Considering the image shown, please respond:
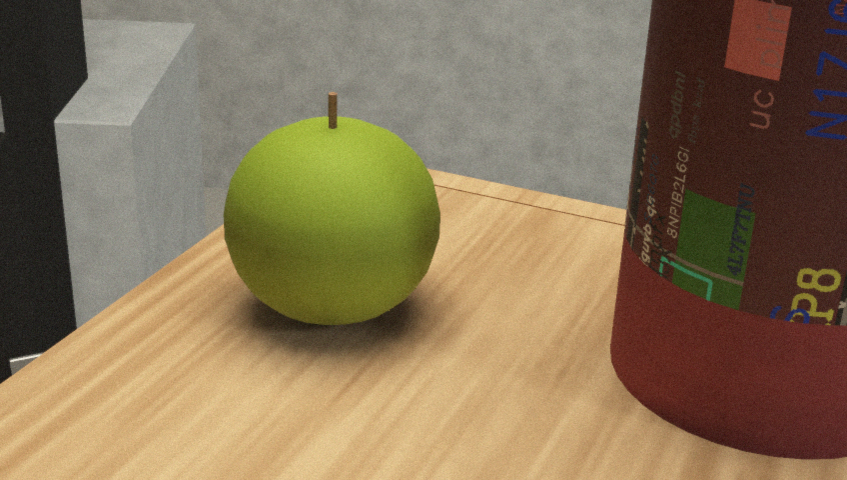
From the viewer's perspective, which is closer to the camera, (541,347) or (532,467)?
(532,467)

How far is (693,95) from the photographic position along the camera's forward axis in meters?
0.287

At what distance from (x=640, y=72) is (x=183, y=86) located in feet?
4.496

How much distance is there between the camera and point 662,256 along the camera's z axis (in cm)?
30.9

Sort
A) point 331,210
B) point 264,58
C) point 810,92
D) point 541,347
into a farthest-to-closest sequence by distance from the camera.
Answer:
point 264,58 → point 541,347 → point 331,210 → point 810,92

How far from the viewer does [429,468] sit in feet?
0.987

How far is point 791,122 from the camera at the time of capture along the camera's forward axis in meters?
0.272

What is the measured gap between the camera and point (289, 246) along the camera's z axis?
32.8cm

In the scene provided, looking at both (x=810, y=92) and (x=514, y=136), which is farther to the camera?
(x=514, y=136)

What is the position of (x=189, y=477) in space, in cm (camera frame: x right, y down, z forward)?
(-5.7, 5.8, 29.4)

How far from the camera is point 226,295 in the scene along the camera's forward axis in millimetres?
375

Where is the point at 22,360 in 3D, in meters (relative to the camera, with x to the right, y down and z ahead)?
(-0.276, 0.083, 0.827)

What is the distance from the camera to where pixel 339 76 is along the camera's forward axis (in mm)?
3229

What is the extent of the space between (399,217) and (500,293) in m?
0.063

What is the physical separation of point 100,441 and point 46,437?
0.014 metres

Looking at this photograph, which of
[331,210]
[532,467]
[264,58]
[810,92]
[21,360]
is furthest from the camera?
[264,58]

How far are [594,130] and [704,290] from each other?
116.69 inches

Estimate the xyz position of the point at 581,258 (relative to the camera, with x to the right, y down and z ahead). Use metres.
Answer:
(0.053, 0.006, 0.406)

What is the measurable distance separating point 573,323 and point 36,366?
15.7 cm

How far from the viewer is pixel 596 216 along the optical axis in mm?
435

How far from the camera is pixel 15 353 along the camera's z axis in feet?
3.239

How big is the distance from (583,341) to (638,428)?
44 millimetres

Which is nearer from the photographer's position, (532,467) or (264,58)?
(532,467)
